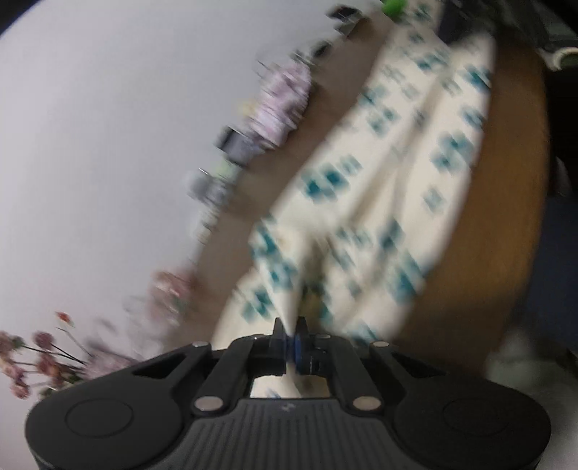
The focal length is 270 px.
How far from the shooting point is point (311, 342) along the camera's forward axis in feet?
0.347

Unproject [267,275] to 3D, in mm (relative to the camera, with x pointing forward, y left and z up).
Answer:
(176, 15, -10)

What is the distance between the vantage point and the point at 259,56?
71.6cm

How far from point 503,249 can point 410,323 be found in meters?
0.060

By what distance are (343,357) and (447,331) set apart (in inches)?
2.30

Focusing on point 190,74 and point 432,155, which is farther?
point 190,74

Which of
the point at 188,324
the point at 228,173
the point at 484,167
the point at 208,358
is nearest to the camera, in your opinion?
the point at 208,358

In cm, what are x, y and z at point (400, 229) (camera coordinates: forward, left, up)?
(14.4, -6.4, 1.7)

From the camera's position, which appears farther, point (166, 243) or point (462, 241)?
point (166, 243)

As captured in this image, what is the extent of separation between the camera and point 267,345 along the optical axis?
0.105m

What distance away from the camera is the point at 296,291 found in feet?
0.528

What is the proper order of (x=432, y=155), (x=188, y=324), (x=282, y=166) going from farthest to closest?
(x=188, y=324) → (x=282, y=166) → (x=432, y=155)

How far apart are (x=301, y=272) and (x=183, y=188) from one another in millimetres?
712

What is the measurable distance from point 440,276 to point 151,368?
131mm

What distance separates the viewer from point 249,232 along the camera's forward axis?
1.356 ft

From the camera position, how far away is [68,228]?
2.059 feet

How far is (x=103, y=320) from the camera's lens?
2.422ft

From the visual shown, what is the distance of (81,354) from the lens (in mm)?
677

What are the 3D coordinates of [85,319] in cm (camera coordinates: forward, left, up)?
(70.9, 70.6, -20.8)

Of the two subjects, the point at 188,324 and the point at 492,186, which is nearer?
the point at 492,186

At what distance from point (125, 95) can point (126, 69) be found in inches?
3.89

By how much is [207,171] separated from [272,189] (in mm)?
461

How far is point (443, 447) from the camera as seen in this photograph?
40 millimetres
